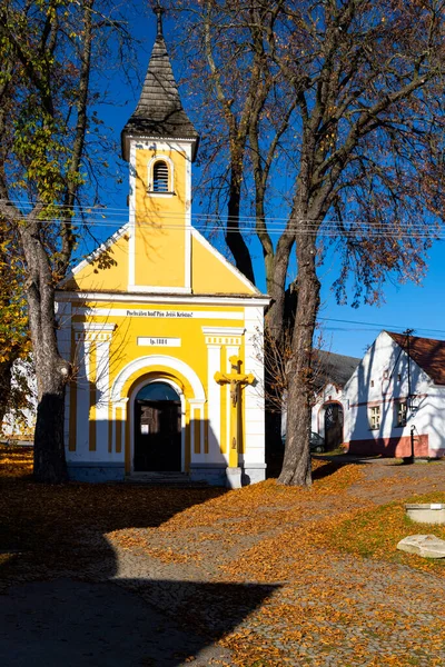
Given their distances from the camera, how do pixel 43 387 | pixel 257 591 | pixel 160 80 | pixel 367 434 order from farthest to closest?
1. pixel 367 434
2. pixel 160 80
3. pixel 43 387
4. pixel 257 591

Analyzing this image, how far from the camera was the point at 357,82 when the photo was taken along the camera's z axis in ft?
70.9

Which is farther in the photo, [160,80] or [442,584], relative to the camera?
[160,80]

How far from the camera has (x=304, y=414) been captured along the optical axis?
20.2 metres

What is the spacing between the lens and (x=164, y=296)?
71.4 ft

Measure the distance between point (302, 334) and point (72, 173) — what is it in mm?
7248

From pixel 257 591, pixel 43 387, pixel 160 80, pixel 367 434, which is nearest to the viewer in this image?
pixel 257 591

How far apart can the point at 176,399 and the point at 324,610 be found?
14245mm

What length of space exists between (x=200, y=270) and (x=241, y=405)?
4.12 meters

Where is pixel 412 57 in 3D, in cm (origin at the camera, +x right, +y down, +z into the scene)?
(498, -725, 2005)

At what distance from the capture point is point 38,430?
65.2 ft

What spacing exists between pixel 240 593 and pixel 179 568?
1610 mm

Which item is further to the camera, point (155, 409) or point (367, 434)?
point (367, 434)

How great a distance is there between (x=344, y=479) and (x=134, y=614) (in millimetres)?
13558

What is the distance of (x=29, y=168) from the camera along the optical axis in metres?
20.1

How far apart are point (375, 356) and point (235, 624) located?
29.9 meters

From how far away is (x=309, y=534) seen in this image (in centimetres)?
1329

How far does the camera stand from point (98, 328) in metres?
21.5

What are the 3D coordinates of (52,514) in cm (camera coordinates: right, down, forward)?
(-333, 355, 1500)

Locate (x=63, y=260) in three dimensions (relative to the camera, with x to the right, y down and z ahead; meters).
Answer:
(-4.44, -2.04, 21.41)

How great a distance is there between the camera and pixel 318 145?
2205 centimetres

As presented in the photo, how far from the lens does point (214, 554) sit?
38.5ft

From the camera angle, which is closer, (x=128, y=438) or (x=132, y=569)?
(x=132, y=569)
